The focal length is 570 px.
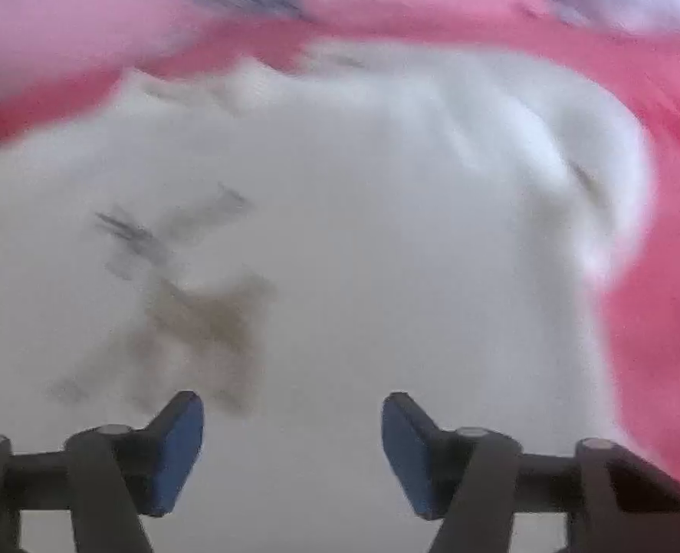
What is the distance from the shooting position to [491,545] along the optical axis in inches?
2.50

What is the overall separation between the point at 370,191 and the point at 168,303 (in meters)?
0.133

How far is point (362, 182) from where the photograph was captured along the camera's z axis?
1.116ft

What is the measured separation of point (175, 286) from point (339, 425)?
0.128 metres

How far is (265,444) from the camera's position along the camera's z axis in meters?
0.247

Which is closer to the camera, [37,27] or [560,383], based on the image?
[560,383]

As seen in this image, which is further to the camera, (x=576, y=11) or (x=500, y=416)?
(x=576, y=11)

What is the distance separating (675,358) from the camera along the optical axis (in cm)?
26.4

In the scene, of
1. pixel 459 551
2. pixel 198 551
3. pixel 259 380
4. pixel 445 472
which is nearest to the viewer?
pixel 459 551

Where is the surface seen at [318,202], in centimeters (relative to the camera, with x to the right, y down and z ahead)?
(-1.2, -4.4, 33.9)

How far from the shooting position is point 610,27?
439 millimetres

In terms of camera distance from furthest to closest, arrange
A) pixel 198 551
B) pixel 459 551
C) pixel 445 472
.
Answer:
1. pixel 198 551
2. pixel 445 472
3. pixel 459 551

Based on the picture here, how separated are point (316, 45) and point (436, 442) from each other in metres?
0.442

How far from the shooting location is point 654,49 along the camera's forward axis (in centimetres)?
45.9

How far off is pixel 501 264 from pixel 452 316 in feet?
0.132

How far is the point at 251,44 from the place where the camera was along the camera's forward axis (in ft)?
1.674

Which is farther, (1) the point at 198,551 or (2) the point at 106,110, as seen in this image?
(2) the point at 106,110

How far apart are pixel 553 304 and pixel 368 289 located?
97mm

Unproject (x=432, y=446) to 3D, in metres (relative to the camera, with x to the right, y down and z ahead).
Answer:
(0.017, 0.030, 0.097)

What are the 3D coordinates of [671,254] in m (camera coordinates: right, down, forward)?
(0.208, -0.014, 0.316)

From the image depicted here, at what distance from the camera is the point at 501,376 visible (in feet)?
0.845

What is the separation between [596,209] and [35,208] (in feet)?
1.197

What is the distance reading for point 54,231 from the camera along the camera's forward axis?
35.5 centimetres
